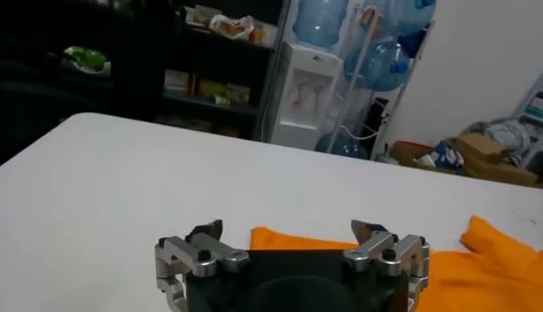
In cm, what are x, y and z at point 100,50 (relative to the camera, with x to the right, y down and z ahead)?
(-94.0, -58.5, 149.5)

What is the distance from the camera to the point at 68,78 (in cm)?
135.1

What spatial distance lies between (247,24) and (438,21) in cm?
133.2

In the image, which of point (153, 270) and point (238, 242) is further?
point (238, 242)

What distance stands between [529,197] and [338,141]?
1269 millimetres

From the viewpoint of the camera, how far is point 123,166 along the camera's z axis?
0.375 meters

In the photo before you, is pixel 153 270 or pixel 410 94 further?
pixel 410 94

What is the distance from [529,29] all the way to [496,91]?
44.7 cm

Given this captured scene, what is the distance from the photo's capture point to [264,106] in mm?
1743

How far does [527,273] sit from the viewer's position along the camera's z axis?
381 mm

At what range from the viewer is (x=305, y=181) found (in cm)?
45.8

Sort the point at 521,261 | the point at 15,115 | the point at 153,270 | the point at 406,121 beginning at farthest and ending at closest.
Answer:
1. the point at 406,121
2. the point at 15,115
3. the point at 521,261
4. the point at 153,270

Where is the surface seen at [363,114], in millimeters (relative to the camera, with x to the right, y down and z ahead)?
(667, -326, 2075)

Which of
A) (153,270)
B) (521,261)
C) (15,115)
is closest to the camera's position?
(153,270)

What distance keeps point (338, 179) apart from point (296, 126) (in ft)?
3.894

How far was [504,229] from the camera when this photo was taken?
0.482 m

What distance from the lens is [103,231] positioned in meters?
0.278

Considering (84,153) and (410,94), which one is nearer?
(84,153)

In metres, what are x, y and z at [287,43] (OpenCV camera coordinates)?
(0.073, -0.644, 1.560)

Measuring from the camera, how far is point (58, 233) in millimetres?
263

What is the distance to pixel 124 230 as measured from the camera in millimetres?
285

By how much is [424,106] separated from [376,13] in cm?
101.1

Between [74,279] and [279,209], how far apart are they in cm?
23.1
